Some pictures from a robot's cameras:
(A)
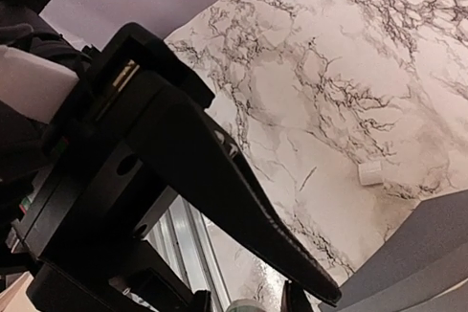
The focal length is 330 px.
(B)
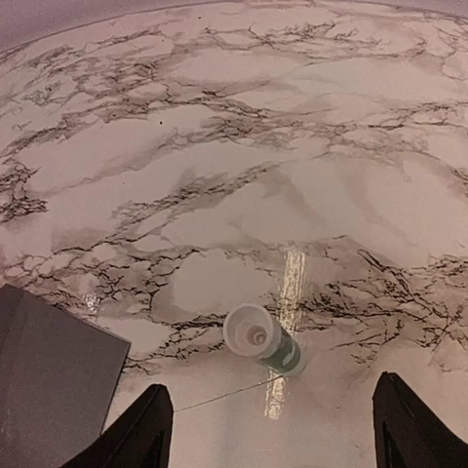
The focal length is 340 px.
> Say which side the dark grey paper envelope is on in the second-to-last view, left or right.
right
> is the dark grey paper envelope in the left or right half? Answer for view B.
left
